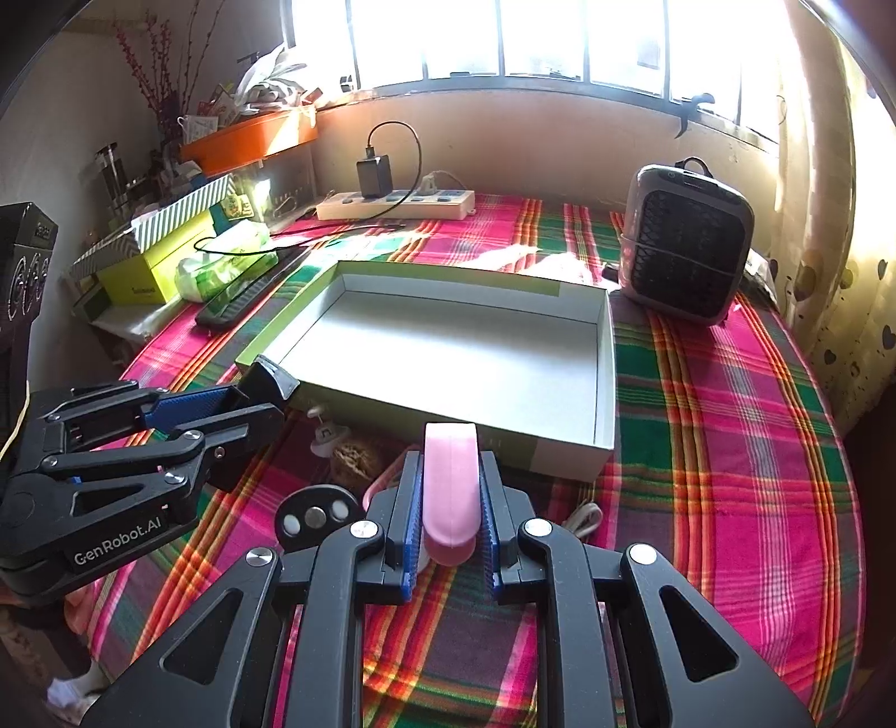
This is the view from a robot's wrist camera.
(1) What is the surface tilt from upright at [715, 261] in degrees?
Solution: 9°
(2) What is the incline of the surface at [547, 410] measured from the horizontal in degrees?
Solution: 2°
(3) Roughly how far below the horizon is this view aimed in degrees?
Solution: 44°
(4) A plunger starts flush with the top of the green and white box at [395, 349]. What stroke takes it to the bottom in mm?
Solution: 35 mm
